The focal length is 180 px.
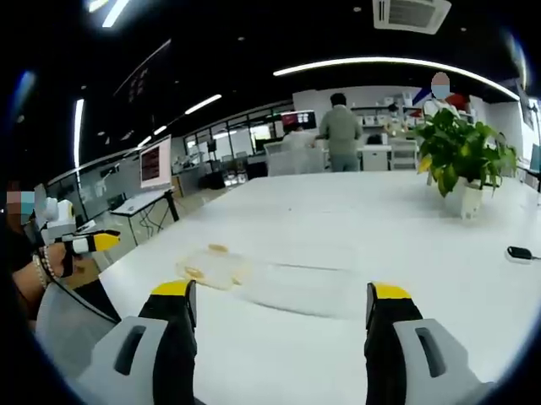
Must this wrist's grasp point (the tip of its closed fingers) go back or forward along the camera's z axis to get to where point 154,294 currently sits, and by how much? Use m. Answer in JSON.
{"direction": "back", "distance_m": 0.053}

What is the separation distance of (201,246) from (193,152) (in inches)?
247.32

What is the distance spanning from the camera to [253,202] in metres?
0.79

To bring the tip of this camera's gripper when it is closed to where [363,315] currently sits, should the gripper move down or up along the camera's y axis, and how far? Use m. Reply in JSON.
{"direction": "down", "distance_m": 0.106}

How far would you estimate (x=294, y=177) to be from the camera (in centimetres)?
114.3

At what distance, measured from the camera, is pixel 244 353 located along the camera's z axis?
17.9 centimetres

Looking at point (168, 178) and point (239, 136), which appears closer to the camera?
point (168, 178)

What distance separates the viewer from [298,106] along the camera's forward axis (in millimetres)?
5272

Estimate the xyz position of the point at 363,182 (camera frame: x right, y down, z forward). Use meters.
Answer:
(0.419, -0.112, 0.799)

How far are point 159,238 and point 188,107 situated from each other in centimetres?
560.7

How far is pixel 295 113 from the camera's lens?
3.08 meters

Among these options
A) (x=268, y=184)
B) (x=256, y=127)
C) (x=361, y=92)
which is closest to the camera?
(x=268, y=184)

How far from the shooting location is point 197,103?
4.41 metres

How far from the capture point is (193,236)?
554 mm

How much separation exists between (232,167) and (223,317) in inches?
208.51

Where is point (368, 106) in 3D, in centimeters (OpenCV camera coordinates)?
(272.4, -299.1, 431.4)

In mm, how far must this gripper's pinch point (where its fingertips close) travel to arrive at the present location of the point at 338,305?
169

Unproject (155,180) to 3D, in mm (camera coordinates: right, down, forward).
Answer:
(-622, -129, 747)

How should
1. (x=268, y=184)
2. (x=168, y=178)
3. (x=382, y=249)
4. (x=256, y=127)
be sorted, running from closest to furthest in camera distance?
(x=382, y=249), (x=168, y=178), (x=268, y=184), (x=256, y=127)

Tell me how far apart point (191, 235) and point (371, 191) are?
2.348 feet

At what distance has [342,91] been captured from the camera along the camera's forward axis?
451.0 centimetres

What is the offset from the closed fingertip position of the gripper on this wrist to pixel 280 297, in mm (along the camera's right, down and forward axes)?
(-7, 101, 148)

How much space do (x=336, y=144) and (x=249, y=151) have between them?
14.165 ft

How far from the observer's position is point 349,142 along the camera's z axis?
187.7cm

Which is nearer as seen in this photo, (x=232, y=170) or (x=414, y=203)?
(x=414, y=203)

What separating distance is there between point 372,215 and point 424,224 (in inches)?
6.60

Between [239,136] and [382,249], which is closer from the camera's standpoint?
[382,249]
